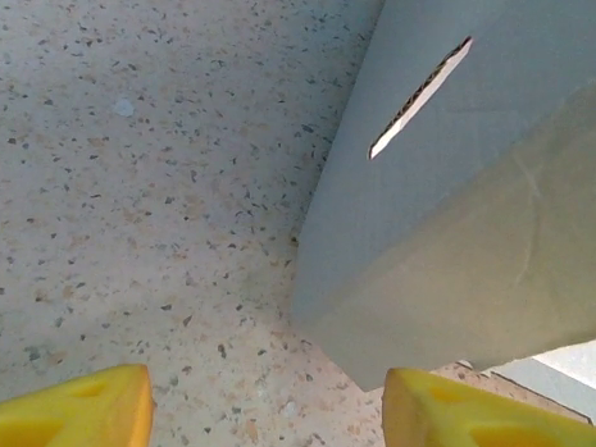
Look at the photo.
Is the spot at [492, 133] more remote from the camera than the spot at [196, 352]?
A) Yes
B) No
B
What's the camera's distance to the spot at [144, 430]?
A) 4.4 centimeters
B) 8.9 centimeters
B
Estimate how far the spot at [445, 151] lies from the spot at [492, 133] in the physical scene.
1.5 centimeters
What's the depth of the spot at [160, 170] in this frame?
A) 17.2 centimeters
B) 11.5 centimeters
C) 5.1 centimeters
D) 7.7 centimeters
A
From this vantage point, how far off is the spot at [259, 126]?
A) 19.6 centimeters
B) 12.7 centimeters
A
